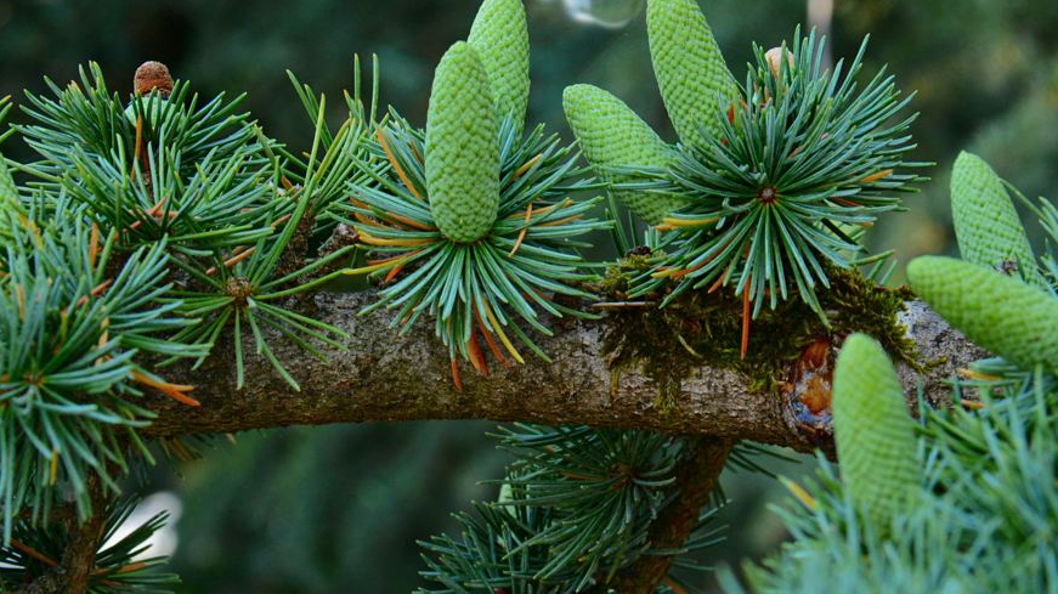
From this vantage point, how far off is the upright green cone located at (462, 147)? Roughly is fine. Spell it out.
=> forty-eight centimetres
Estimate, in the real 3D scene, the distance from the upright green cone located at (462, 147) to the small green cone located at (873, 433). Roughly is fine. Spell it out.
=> fourteen centimetres
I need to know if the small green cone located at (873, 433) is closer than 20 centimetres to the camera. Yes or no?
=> no
